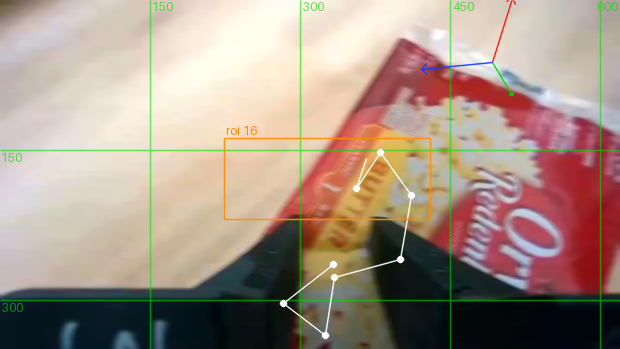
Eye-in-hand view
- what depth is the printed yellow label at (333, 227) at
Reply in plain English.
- It's roughly 3.9in from the lens.
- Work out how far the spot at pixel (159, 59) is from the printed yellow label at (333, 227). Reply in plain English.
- It comes to 4.1in.
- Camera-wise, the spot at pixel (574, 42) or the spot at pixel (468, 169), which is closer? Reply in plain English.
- That's the spot at pixel (468, 169).
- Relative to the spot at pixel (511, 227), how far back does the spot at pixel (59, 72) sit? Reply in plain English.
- Roughly 1.1in.
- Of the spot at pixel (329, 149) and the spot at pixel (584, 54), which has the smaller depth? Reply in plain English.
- The spot at pixel (329, 149) is nearer the lens.
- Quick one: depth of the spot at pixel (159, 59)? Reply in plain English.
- 5.2in from the camera.
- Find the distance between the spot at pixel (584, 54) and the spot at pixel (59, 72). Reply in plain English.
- ~9.0in
